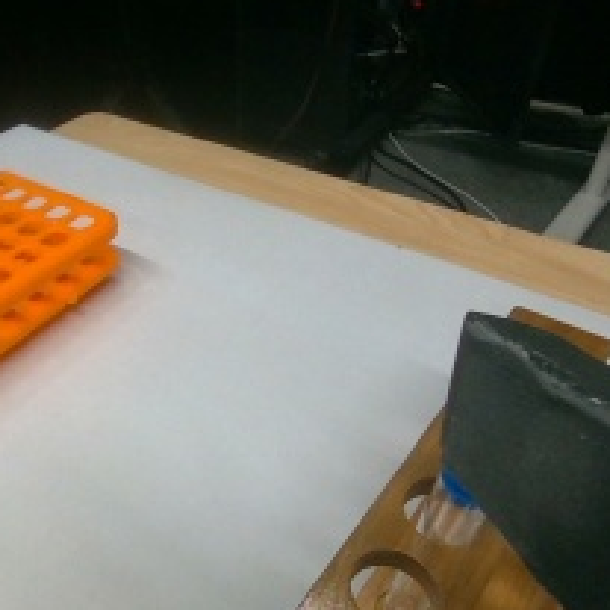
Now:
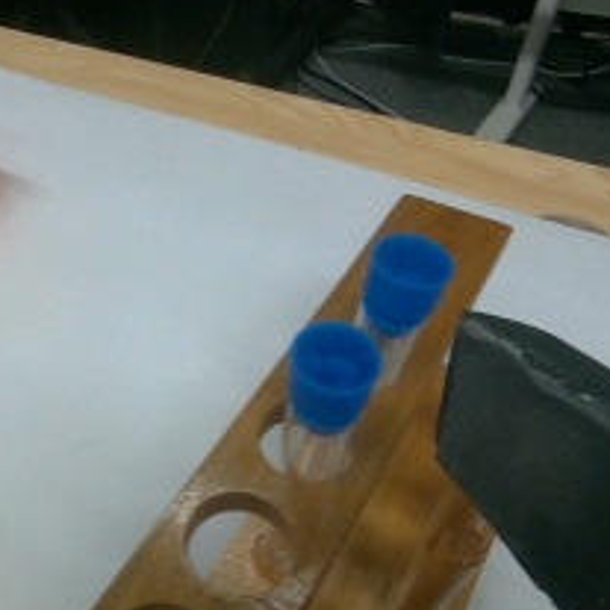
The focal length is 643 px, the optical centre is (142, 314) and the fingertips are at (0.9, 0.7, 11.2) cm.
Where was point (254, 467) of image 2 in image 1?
[402, 529]
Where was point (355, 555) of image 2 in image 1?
out of view
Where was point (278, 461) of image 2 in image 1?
[420, 526]
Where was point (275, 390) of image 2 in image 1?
[413, 468]
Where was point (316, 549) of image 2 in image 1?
[453, 608]
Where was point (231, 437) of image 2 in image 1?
[378, 508]
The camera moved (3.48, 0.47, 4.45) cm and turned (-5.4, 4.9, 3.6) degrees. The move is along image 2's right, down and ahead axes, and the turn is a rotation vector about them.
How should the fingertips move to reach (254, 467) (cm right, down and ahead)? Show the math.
In image 1: (402, 529)
Lens distortion: small
Corrected for the turn = (402, 529) rotated by (5.4, -4.9, -3.6) degrees = (345, 444)
Disparity in x = 345 - 254 = 91 px
Pixels from centre = 345 - 142 = 203 px
Depth = (focal length * move right - pixels from centre * move ahead) / disparity = (643 * 3.48 - 203 * 4.45) / 91 = (2237.64 - 903.35) / 91 = 1334.29 / 91 = 14.7 cm
Right of the camera = (x - centre x) * depth / focal length = (254 - 142) * 14.7 / 643 = 2.6 cm
Down from the camera = (y - centre y) * depth / focal length = (467 - 314) * 14.7 / 643 = 3.5 cm
From the fingertips = (right, down, depth) - fingertips = (2.6, 3.5, 14.7) - (0.9, 0.7, 11.2) = (1.7, 2.8, 3.5) cm
Would closing now pinch that exact spot? no
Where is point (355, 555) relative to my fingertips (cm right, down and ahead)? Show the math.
In image 1: out of view, so can't triangulate
Estimated depth: about 20.0 cm
Right of the camera = (x - centre x) * depth / focal length = (355 - 142) * 20.0 / 643 = 6.6 cm
Down from the camera = (y - centre y) * depth / focal length = (555 - 314) * 20.0 / 643 = 7.5 cm
From the fingertips = (right, down, depth) - fingertips = (6.6, 7.5, 20.0) - (0.9, 0.7, 11.2) = (5.7, 6.8, 8.8) cm
Would closing now pinch that exact spot? no
